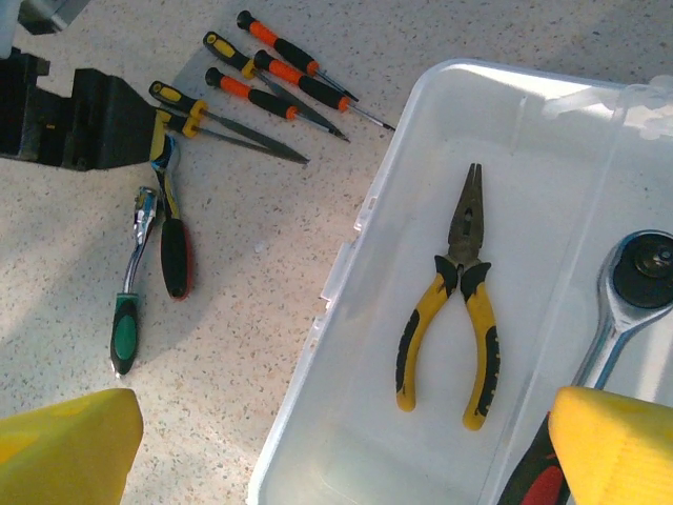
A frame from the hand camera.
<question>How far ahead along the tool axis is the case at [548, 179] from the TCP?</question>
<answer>Approx. 18.8 cm.</answer>
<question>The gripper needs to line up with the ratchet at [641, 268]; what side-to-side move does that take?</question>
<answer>Looks like 11.7 cm right.</answer>
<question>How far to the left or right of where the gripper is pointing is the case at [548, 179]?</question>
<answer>Around 13.2 cm right.</answer>
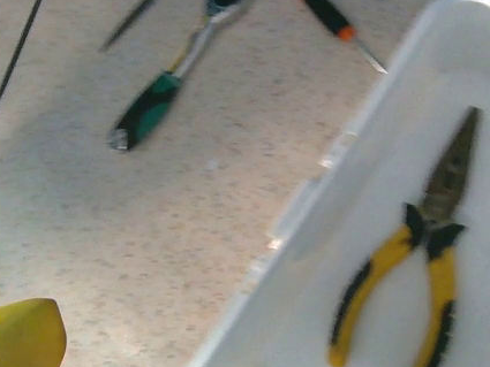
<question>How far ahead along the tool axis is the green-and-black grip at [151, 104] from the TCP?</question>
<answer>Approx. 22.2 cm.</answer>
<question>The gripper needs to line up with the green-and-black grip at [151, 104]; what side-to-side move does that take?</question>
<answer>Looks like 8.9 cm left.</answer>
